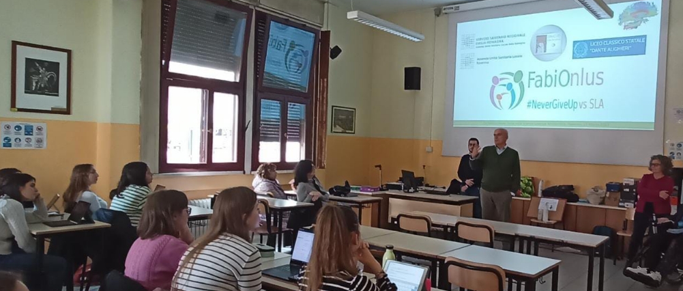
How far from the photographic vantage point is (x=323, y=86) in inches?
331

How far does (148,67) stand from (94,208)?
206 centimetres

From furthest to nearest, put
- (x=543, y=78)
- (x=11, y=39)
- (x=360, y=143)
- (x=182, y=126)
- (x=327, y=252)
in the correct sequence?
(x=360, y=143), (x=543, y=78), (x=182, y=126), (x=11, y=39), (x=327, y=252)

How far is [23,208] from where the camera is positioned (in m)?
3.73

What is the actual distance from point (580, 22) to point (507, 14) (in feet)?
3.68

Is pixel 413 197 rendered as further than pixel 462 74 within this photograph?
No

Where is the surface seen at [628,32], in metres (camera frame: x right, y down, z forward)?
(3.97, -1.56, 7.10)

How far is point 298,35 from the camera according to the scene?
26.1 ft

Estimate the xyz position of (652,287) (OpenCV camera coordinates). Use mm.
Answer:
(3172, 1444, 5258)

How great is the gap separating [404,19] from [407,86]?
1.30 meters

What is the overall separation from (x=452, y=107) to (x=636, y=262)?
12.7 ft

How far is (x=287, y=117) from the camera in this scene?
7.95 meters

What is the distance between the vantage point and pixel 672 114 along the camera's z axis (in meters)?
6.83

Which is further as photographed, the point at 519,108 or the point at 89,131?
the point at 519,108

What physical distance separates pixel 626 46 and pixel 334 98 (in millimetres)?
4470

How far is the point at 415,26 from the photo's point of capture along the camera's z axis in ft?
30.4

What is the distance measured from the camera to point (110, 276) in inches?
90.0

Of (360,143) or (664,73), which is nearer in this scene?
(664,73)

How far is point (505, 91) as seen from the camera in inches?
321

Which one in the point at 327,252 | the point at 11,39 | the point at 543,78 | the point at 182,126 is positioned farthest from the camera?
the point at 543,78

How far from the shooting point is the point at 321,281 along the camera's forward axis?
6.98 feet

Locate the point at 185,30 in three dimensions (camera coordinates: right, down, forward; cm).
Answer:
(-193, -142, 629)

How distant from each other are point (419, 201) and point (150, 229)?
16.1ft
